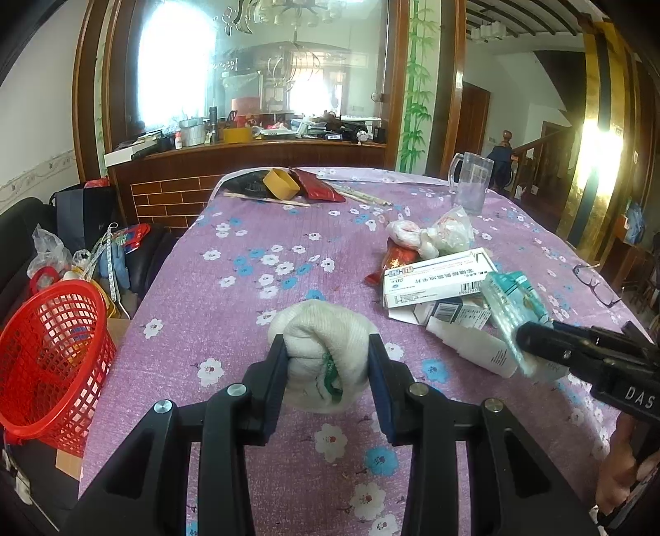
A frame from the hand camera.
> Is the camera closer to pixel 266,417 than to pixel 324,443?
Yes
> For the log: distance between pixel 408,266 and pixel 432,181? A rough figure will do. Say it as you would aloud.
Fifty-nine centimetres
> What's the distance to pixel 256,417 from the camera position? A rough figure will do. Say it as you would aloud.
Seven centimetres
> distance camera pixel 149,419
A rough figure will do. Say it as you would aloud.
Six centimetres
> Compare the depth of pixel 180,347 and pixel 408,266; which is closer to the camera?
Pixel 180,347
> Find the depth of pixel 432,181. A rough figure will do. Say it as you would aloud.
Seventy-one centimetres
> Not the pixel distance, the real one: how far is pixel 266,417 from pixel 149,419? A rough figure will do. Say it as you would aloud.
Four centimetres
